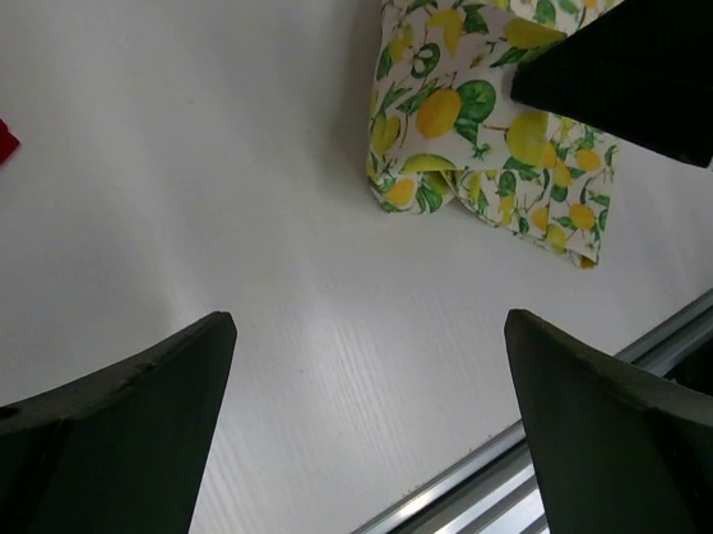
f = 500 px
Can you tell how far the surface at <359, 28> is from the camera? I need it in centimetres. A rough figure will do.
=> 32 cm
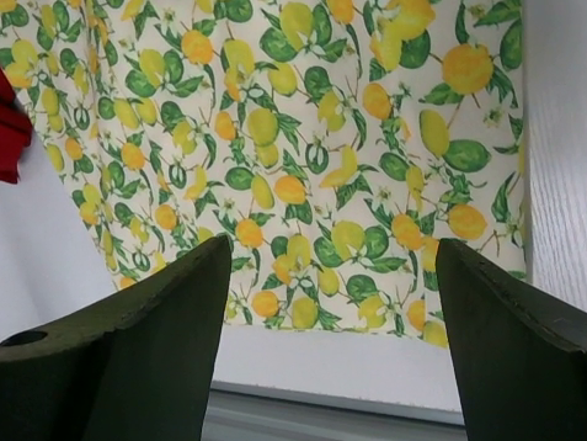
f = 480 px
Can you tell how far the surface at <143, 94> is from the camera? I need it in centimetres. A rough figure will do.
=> 37 cm
